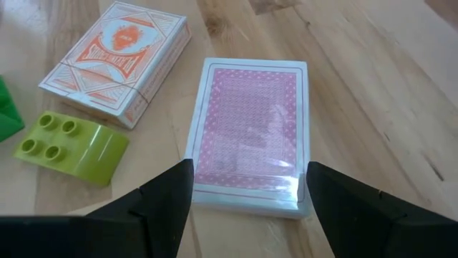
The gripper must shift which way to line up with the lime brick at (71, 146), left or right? Looks like left.
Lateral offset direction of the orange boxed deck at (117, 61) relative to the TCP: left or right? Left, I think.
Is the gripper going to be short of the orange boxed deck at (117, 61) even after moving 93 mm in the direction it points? no
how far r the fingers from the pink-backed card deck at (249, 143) About 1.9 cm.
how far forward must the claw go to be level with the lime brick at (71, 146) About 2.3 cm along the axis.
